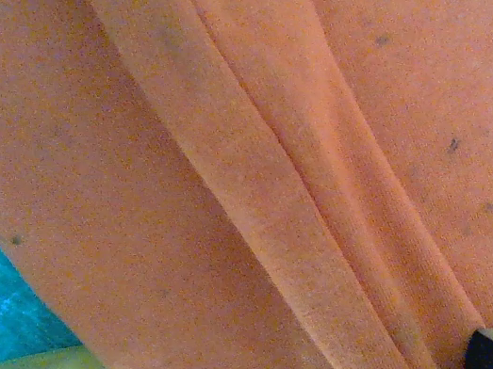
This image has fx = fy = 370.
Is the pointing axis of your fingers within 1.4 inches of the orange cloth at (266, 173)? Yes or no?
no
